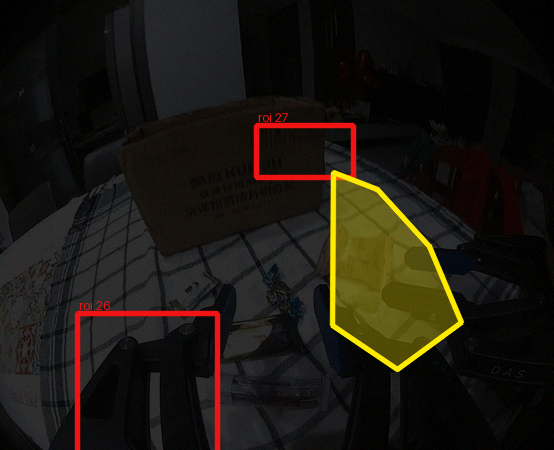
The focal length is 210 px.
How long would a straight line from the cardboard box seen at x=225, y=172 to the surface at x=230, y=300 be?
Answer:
15.3 centimetres
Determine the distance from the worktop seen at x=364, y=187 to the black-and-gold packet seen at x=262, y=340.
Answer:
31.2 centimetres
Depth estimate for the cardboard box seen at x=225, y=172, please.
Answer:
21.6 centimetres
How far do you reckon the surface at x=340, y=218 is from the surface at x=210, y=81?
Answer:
130.8 centimetres
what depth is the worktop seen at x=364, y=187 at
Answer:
35.5 centimetres
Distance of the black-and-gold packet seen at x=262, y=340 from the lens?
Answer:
16.3 centimetres
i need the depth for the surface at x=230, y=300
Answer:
10.4 centimetres
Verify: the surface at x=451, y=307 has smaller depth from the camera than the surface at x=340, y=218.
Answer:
Yes
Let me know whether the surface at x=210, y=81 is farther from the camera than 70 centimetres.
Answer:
Yes
